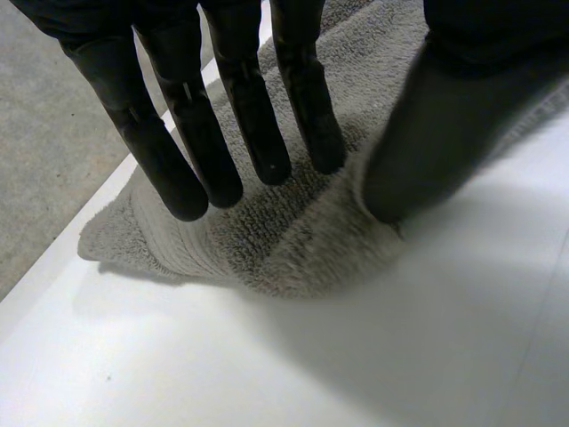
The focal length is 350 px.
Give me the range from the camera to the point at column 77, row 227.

Roughly 45.2 centimeters.

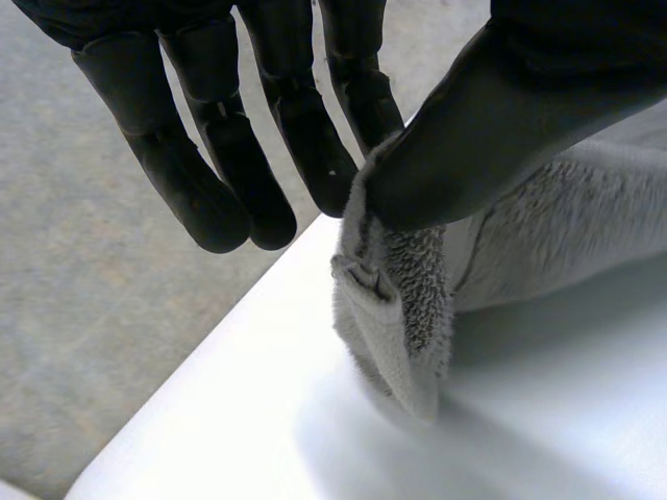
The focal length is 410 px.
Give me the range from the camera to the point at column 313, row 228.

Roughly 62.3 centimeters.

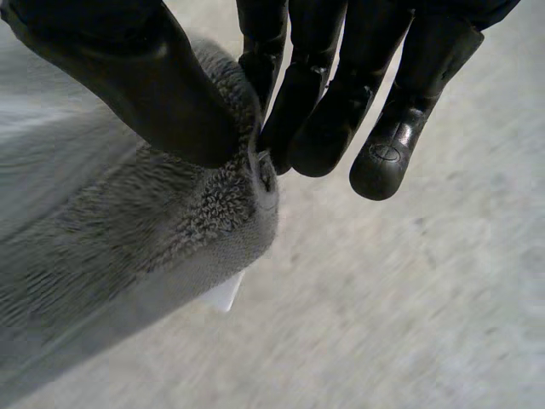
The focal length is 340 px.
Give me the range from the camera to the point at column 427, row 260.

Roughly 62.9 centimeters.

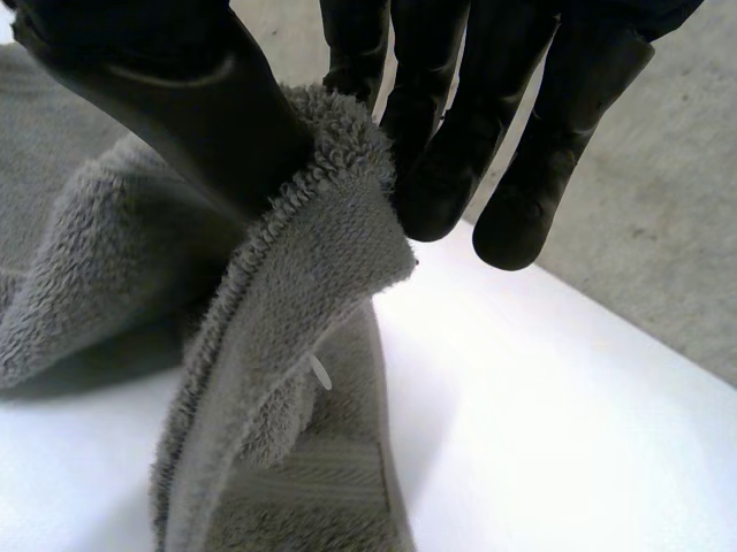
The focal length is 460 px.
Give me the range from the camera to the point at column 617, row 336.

Roughly 53.7 centimeters.

